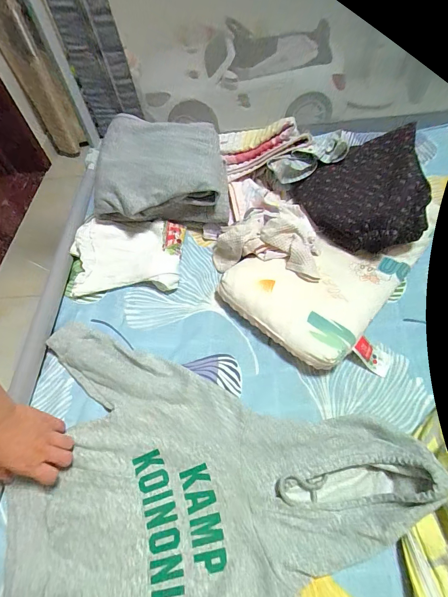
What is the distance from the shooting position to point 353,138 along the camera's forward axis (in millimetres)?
814

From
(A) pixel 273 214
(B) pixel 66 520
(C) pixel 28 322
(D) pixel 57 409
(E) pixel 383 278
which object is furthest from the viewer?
(C) pixel 28 322

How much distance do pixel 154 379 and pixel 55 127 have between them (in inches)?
67.07

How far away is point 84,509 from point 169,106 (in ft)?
5.137

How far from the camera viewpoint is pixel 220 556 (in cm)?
41.6

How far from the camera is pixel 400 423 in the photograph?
1.627 ft

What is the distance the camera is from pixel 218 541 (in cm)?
42.4

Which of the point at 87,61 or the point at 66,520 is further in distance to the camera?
the point at 87,61

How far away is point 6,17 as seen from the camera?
132.7 cm

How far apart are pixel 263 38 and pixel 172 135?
1.777 m

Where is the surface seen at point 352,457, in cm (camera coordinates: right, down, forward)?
(18.2, 22.6, 45.6)

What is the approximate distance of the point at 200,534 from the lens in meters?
0.429

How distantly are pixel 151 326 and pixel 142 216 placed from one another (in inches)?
8.34

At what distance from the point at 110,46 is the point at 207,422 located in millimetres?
802

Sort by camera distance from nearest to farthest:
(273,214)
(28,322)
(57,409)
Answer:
(57,409) < (273,214) < (28,322)

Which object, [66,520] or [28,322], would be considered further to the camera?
[28,322]

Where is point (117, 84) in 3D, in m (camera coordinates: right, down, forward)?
(-0.248, -0.497, 0.744)

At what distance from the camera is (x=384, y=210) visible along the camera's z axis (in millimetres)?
580

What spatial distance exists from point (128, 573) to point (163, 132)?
0.739 metres

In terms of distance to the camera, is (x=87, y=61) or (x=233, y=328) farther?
(x=87, y=61)

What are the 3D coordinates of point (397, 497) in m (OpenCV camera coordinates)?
(0.223, 0.256, 0.412)

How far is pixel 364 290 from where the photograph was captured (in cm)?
58.1

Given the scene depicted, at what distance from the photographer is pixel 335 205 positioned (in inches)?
24.66
